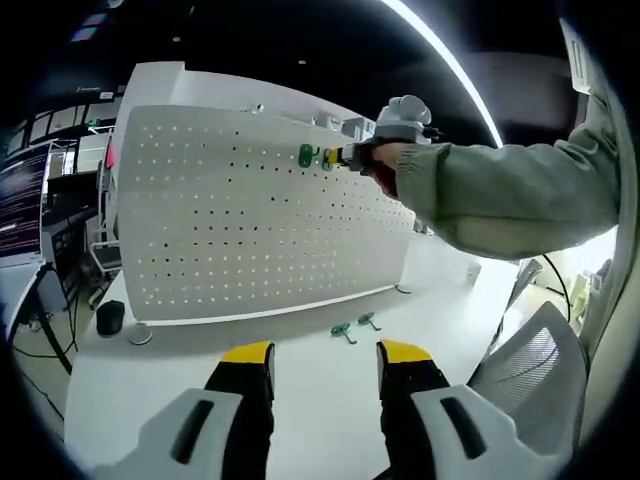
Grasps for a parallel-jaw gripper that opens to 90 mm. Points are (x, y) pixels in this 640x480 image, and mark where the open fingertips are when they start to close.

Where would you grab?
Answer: [[324, 334], [355, 329]]

